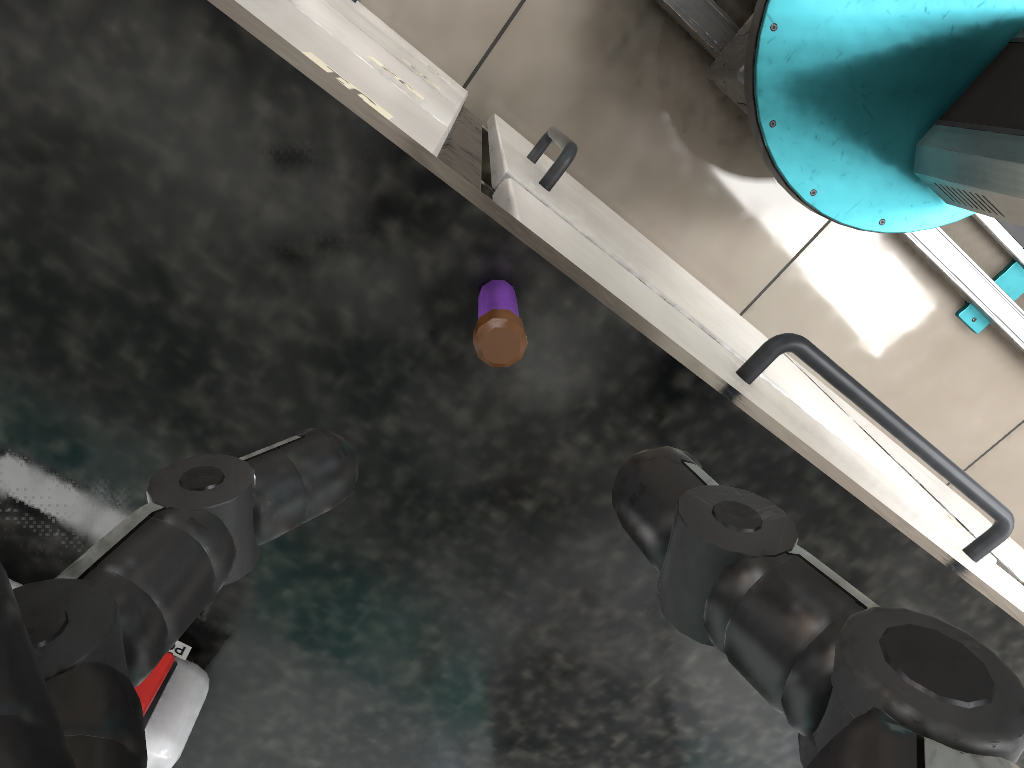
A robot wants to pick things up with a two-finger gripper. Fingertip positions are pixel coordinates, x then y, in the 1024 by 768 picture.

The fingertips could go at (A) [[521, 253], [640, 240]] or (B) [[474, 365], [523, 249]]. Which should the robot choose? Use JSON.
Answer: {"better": "B", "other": "finger_hits_object"}

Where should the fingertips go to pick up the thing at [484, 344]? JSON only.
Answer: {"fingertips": [[440, 313], [554, 306]]}

